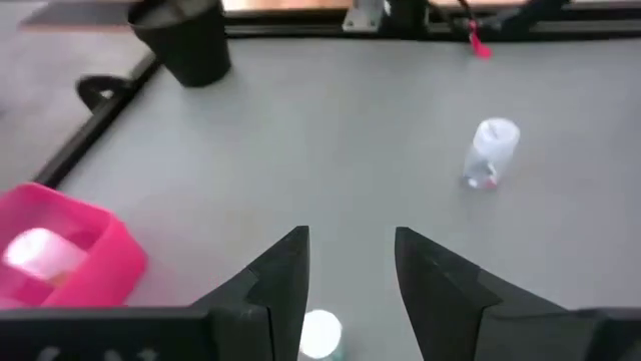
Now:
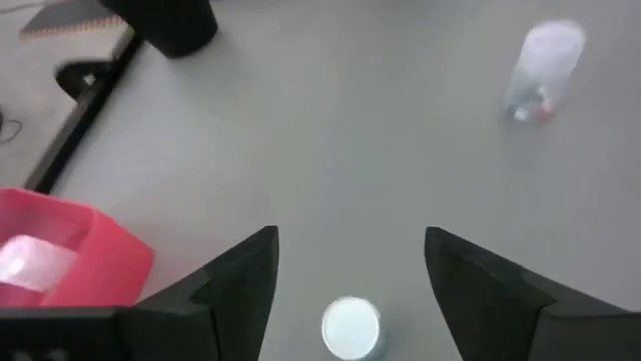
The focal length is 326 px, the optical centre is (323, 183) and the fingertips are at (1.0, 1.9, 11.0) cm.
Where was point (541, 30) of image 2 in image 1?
[490, 123]
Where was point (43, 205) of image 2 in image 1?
[60, 203]
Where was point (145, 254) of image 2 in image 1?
[142, 259]
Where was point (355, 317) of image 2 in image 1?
[322, 326]
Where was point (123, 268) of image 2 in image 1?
[124, 270]
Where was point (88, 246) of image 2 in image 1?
[99, 247]
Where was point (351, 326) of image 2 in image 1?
[318, 333]
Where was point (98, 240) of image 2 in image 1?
[109, 242]
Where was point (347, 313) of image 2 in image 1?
[317, 323]
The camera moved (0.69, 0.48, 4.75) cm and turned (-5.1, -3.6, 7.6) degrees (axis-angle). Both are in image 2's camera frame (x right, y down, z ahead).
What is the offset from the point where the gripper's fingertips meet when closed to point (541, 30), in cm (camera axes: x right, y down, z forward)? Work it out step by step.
Match in image 1: (490, 123)
Lens distortion: small
With the camera's turn undone = (490, 123) rotated by (5.1, 3.6, -7.6) degrees = (509, 65)
Parallax in y = 65 - 30 = 35 px
Pixels from centre = 65 - 183 = -118 px
Depth = (focal length * move down - pixels from centre * move ahead) / parallax = (326 * 0.48 - (-118) * 4.75) / 35 = (156.48 - (-560.5)) / 35 = 716.98 / 35 = 20.5 cm
Right of the camera: about 13.9 cm
Down from the camera: about -9.8 cm
From the fingertips = (right, down, depth) - fingertips = (13.9, -9.8, 20.5) - (1.0, 1.9, 11.0) = (12.9, -11.7, 9.5) cm
Is that point where the fingertips would close? no
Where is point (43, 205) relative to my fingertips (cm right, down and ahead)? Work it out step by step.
Match in image 1: (60, 203)
Lens distortion: small
With the camera's turn undone = (60, 203) rotated by (5.1, 3.6, -7.6) degrees = (96, 205)
Parallax in x = 96 - 43 = 53 px
Pixels from centre = 96 - 323 = -227 px
Depth = (focal length * move right - pixels from centre * move ahead) / parallax = (326 * 0.69 - (-227) * 4.75) / 53 = (224.94 - (-1078.25)) / 53 = 1303.19 / 53 = 24.6 cm
Right of the camera: about -21.5 cm
Down from the camera: about 1.7 cm
From the fingertips = (right, down, depth) - fingertips = (-21.5, 1.7, 24.6) - (1.0, 1.9, 11.0) = (-22.5, -0.2, 13.6) cm
Is that point where the fingertips would close? no
